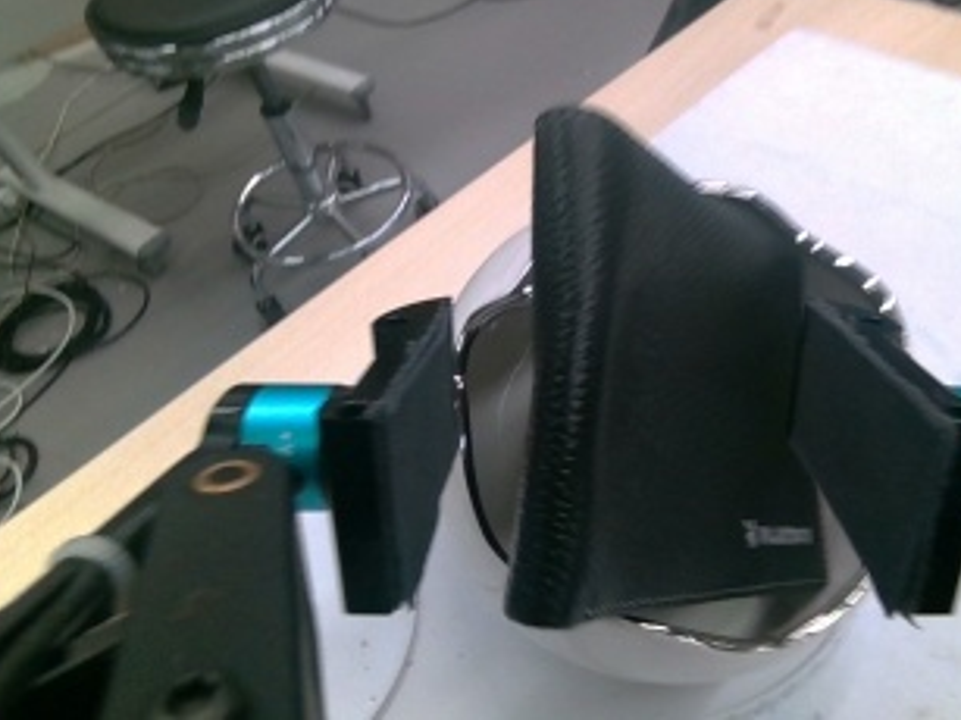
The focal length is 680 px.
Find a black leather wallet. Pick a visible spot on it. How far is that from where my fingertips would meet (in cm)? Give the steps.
Where the fingertips would meet: at (624, 389), depth ≈ 11.4 cm
Black leather wallet: at (655, 408), depth ≈ 13.9 cm
Forward = object depth − fingertip depth = 13.9 − 11.4 = 2.5 cm
Right of the fingertips ≈ 0.9 cm
Down from the fingertips ≈ 0.6 cm
Total distance = √(forward² + right² + down²) = √(2.5² + 0.9² + 0.6²) = 2.7 cm
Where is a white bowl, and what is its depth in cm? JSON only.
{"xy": [687, 662], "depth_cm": 15.2}
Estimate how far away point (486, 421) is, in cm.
14.5
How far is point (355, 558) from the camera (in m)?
0.08
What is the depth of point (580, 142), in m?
0.13
